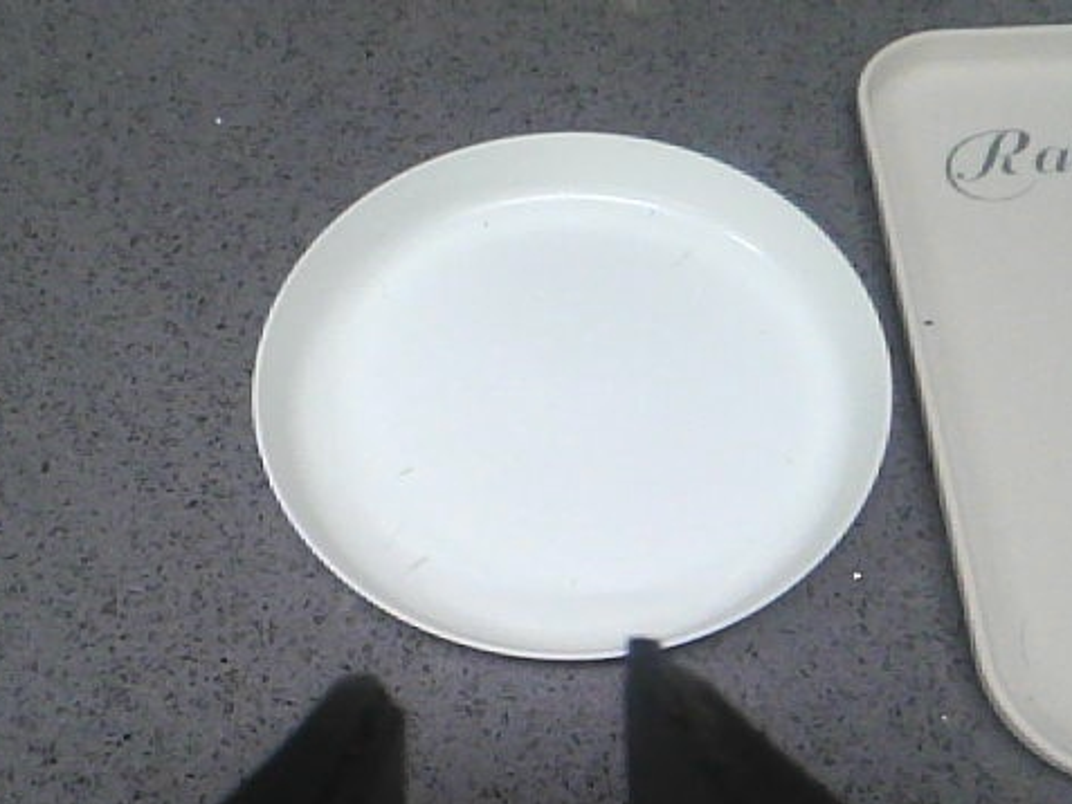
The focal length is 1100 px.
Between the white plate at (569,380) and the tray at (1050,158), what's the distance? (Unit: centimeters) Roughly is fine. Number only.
18

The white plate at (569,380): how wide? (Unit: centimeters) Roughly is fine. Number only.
18

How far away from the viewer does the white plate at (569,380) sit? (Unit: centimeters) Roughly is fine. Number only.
34

